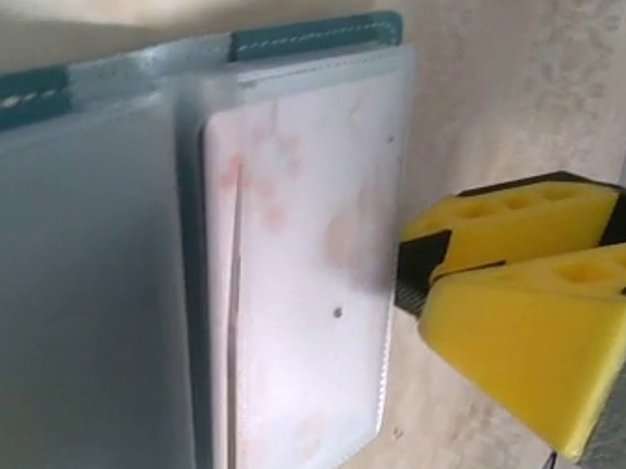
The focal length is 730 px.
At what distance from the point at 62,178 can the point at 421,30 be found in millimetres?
140

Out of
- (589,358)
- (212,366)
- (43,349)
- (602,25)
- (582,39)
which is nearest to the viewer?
(43,349)

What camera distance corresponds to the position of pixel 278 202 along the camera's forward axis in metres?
0.128

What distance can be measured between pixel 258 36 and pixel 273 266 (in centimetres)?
4.3

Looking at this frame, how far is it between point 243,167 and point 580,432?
0.273 feet

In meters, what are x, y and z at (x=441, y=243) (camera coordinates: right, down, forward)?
(0.031, 0.003, 0.181)

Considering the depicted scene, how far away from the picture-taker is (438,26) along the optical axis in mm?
218

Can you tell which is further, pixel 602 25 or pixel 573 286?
pixel 602 25

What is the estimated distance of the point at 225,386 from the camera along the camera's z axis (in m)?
0.116

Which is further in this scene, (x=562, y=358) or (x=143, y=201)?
(x=562, y=358)

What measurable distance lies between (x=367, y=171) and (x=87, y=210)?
67 mm

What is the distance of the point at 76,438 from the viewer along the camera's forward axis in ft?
0.326

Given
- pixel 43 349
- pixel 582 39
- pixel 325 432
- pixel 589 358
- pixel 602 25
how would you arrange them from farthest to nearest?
pixel 602 25 > pixel 582 39 > pixel 325 432 > pixel 589 358 > pixel 43 349

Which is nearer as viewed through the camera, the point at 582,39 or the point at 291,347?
the point at 291,347

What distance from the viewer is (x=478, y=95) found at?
26.4 cm

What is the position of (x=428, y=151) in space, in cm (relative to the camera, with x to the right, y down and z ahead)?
(3.5, -2.5, 23.3)

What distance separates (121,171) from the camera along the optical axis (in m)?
0.099

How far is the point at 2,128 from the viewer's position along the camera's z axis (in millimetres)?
85

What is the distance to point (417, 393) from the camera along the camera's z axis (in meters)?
0.281

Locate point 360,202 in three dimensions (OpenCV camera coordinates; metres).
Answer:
(0.009, -0.006, 0.149)

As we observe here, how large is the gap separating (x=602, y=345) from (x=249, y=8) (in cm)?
8.9

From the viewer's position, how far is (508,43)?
0.283 m

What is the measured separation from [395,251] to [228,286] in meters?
0.061
